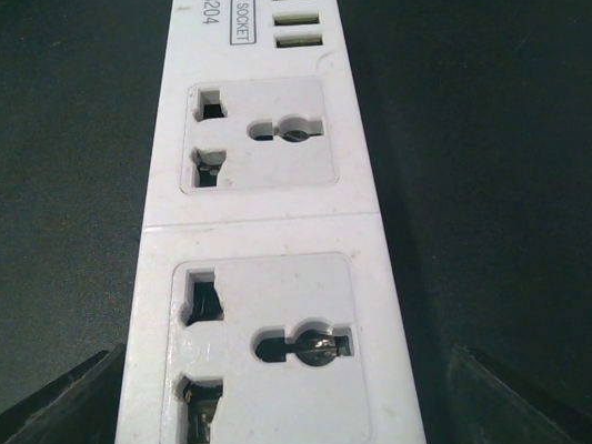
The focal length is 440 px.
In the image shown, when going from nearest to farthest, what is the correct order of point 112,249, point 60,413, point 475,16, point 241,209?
point 60,413, point 241,209, point 112,249, point 475,16

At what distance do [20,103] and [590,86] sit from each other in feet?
0.646

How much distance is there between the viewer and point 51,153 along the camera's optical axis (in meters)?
0.137

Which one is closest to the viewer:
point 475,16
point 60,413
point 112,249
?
point 60,413

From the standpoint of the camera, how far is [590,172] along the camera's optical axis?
13.1cm

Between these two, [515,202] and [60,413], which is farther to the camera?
[515,202]

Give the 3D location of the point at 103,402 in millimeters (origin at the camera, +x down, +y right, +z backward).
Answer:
(34, -36, -80)

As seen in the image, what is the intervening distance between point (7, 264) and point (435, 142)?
0.131m

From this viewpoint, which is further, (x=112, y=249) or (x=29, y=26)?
(x=29, y=26)

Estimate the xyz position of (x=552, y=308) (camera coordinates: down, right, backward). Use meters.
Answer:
(0.021, 0.063, -0.109)

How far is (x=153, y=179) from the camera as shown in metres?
0.096

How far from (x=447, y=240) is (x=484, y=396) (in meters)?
0.047

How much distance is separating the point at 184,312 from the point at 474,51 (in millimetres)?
141

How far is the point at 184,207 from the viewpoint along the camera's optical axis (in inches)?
3.62

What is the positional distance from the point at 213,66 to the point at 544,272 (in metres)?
0.102

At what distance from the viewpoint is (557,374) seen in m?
0.101

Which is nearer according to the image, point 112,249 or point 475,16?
point 112,249

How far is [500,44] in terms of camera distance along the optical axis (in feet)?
0.530

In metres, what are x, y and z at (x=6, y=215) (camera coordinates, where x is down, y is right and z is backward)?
(-0.002, -0.086, -0.124)

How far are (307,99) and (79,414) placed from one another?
0.083 metres

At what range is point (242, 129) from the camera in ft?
0.338

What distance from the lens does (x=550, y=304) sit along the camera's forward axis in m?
0.110

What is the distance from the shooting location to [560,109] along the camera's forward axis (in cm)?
14.4
